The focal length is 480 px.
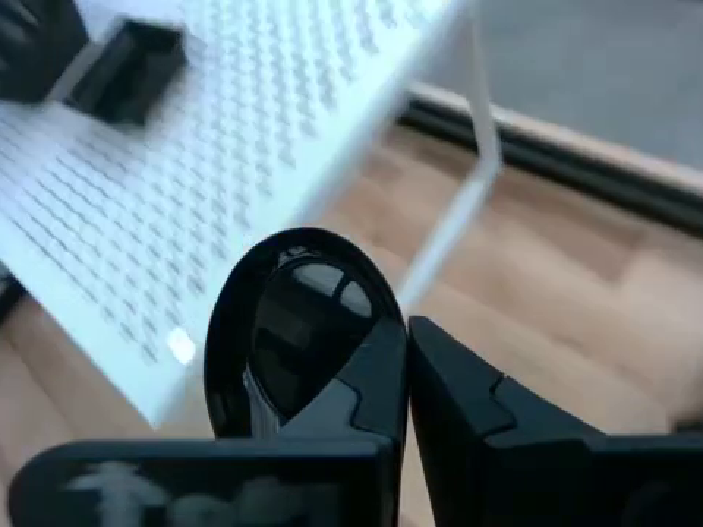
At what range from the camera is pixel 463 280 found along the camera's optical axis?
314mm

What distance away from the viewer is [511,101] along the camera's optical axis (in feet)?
4.209

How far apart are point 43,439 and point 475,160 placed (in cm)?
41.3

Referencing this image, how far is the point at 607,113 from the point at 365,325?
128.9cm

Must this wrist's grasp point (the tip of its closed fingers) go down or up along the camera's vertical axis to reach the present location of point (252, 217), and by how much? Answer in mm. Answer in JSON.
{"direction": "up", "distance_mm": 37}

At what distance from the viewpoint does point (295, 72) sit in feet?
0.729

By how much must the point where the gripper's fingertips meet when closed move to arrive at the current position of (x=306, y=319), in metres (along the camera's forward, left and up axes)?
(0.022, 0.027, 0.002)

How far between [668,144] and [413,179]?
102.7 centimetres

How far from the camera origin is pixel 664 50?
1188mm

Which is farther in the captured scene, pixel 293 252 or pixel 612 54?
pixel 612 54

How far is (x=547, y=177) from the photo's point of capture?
318 mm

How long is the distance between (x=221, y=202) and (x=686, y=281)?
25.6cm

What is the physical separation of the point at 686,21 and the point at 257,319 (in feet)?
5.059

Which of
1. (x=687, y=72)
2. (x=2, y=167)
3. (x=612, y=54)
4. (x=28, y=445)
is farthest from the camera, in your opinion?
(x=612, y=54)

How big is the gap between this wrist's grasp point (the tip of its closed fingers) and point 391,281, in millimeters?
225

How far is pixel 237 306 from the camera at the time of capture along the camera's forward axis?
13.7 centimetres

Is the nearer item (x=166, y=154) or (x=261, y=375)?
(x=261, y=375)

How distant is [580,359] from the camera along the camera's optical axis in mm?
269

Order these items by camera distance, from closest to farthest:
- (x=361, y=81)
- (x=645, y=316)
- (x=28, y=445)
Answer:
(x=361, y=81) → (x=645, y=316) → (x=28, y=445)

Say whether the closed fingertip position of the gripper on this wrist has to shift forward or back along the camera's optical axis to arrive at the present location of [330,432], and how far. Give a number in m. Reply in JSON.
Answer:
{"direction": "back", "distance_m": 0.050}

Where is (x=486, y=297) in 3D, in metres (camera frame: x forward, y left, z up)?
(0.304, -0.087, -0.022)

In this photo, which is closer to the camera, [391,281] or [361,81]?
[361,81]

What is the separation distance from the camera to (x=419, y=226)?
0.341 metres

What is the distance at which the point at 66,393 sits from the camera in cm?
40.9

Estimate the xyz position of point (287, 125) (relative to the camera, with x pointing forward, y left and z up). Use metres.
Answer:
(0.211, 0.028, 0.061)

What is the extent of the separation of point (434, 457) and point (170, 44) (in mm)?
245

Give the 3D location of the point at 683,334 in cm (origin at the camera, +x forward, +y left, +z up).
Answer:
(25.4, -18.3, -3.9)
